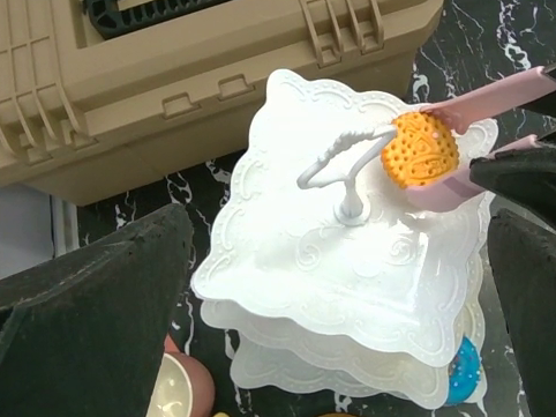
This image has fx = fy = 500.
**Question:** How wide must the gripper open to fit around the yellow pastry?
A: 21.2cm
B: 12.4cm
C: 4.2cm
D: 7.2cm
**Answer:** C

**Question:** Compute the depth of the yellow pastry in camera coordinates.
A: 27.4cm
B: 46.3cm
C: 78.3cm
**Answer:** A

